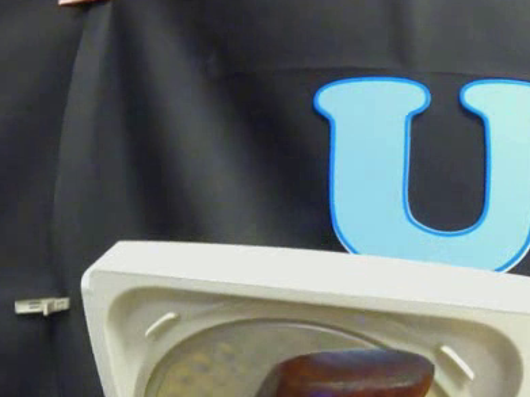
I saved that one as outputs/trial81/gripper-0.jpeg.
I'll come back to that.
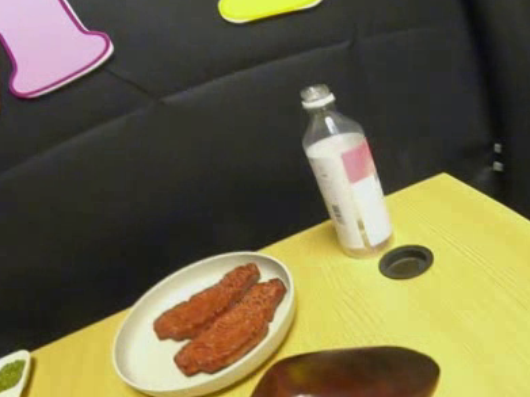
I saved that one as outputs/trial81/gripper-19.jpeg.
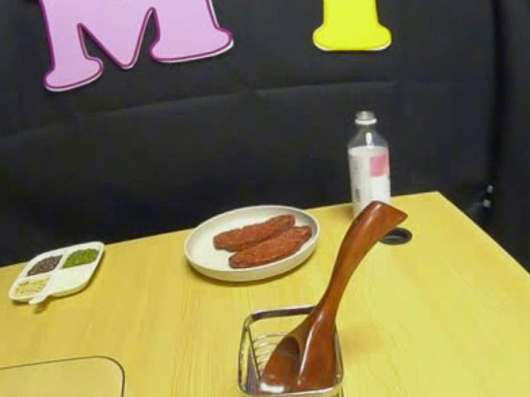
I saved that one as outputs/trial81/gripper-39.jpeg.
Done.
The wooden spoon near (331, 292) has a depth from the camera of 322 mm.
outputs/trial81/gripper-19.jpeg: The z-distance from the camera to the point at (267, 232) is 677 mm.
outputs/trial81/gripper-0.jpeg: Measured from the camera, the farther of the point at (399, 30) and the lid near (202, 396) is the point at (399, 30).
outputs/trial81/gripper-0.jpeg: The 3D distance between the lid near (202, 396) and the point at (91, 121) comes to 698 mm.
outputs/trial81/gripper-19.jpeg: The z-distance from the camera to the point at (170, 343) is 424 mm.
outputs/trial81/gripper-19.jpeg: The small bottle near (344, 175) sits 406 mm from the camera.
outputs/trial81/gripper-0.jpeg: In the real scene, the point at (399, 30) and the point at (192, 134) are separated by 367 mm, point to point.
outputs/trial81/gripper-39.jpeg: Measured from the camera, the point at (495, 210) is 960 mm away.
